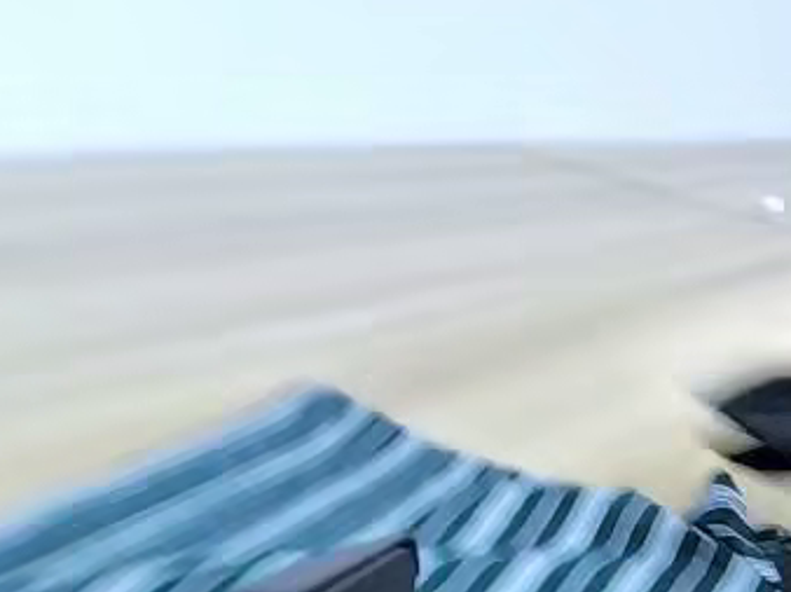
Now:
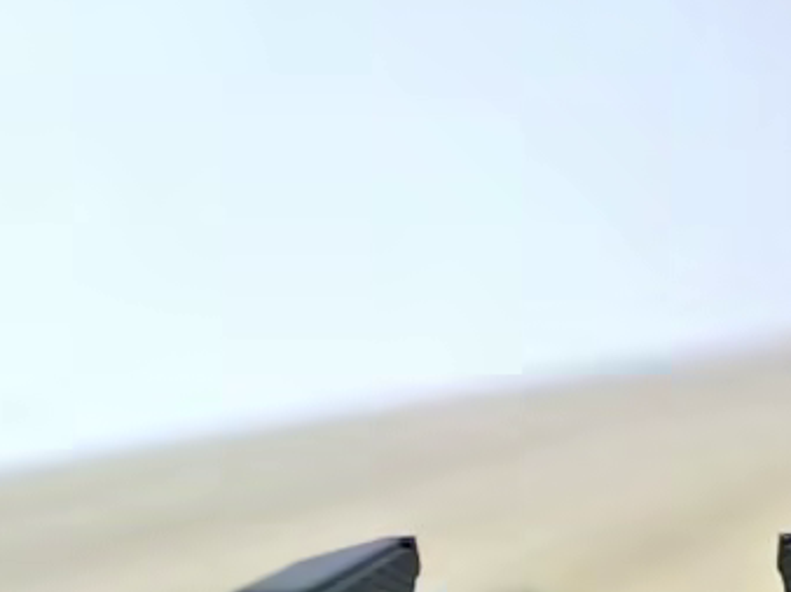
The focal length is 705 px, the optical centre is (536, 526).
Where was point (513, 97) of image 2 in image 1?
out of view
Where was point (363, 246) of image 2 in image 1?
out of view
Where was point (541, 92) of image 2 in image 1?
out of view
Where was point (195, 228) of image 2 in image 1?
out of view
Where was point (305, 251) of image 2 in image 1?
out of view
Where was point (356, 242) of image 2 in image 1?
out of view
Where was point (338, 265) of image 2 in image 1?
out of view
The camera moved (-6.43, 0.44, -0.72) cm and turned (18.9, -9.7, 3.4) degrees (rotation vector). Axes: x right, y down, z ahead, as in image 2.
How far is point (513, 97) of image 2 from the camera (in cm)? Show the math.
Same point in image 1: out of view, so can't triangulate
Estimated depth ~ 67.9 cm
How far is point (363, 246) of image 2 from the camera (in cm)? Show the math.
Same point in image 1: out of view, so can't triangulate
Estimated depth ~ 63.1 cm
